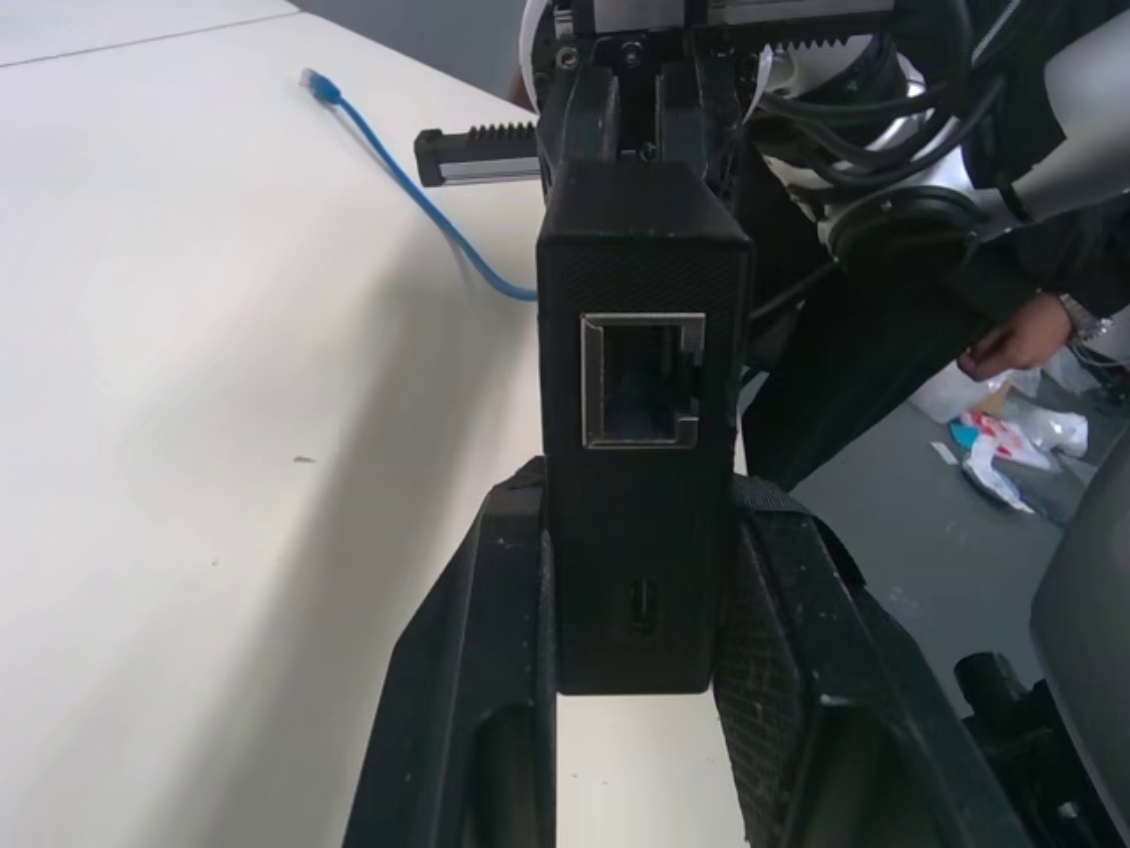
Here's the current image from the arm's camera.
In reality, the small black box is 2.0 centimeters wide.
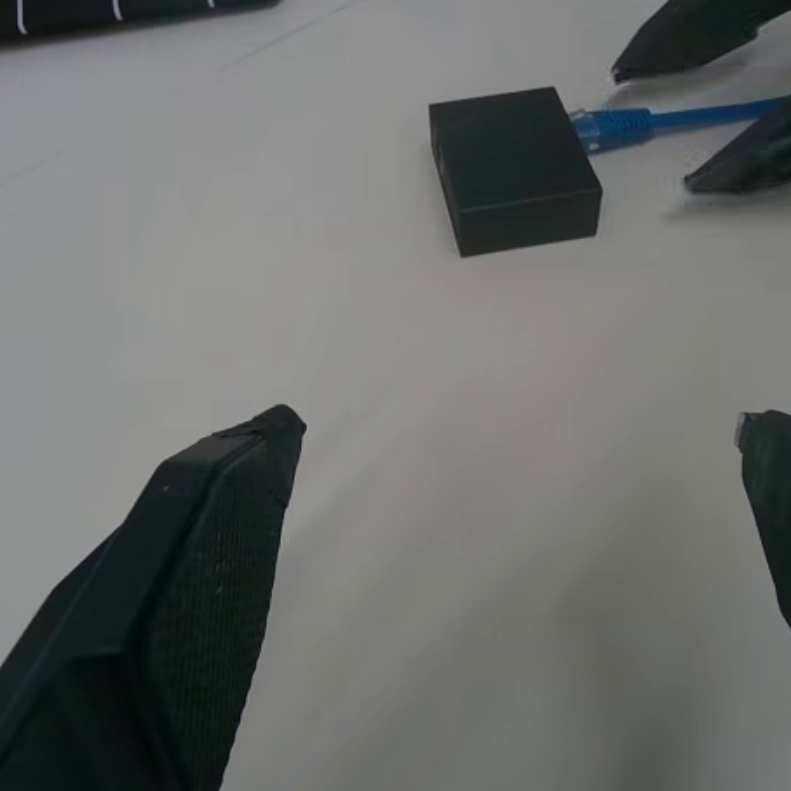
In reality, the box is 4.5 centimeters wide.
